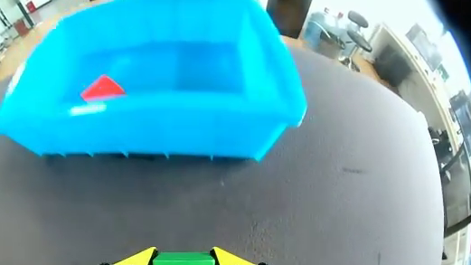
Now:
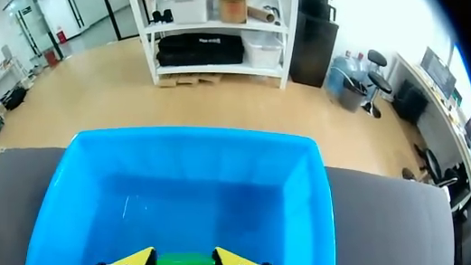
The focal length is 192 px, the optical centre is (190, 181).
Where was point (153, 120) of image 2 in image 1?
hidden
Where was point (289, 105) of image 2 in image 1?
hidden
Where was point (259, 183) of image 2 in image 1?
[217, 41]
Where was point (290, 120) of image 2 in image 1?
hidden
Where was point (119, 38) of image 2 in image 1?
out of view
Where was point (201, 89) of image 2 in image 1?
hidden
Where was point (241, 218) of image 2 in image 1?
[203, 62]
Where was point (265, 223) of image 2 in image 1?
[225, 65]
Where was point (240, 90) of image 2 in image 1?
hidden
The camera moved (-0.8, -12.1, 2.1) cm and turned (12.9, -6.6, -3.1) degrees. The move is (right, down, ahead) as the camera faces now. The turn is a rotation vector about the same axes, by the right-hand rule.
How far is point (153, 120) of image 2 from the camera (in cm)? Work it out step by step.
Match in image 1: hidden, so can't triangulate
Depth ≈ 130.0 cm
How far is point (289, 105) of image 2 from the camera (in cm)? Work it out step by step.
Match in image 1: hidden, so can't triangulate
Depth ≈ 123.6 cm
